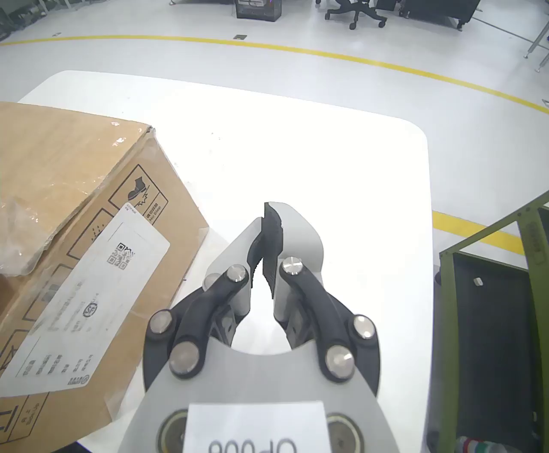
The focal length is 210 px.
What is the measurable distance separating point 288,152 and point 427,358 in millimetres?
334

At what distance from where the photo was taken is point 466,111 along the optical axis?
1.29 m

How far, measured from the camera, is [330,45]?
1736 mm

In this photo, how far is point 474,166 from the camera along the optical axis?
1074 millimetres

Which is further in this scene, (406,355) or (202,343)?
(406,355)

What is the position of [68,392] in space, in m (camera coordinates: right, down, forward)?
(-0.144, 0.126, 0.136)

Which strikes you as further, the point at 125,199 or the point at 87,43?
the point at 87,43

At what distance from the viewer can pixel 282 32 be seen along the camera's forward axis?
6.186 feet

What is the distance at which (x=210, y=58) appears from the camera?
1.68 m

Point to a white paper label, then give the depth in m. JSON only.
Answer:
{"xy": [85, 308], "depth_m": 0.136}

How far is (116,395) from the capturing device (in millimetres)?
190

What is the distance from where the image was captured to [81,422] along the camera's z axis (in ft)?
0.50

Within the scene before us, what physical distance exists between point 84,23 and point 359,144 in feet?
13.48

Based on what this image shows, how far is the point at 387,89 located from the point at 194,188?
174.5 centimetres

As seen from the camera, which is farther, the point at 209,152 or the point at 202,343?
the point at 209,152

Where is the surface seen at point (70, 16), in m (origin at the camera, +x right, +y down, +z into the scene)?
(-2.933, -3.105, 2.644)

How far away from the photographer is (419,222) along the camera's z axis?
282mm

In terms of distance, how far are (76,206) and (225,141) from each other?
288 mm
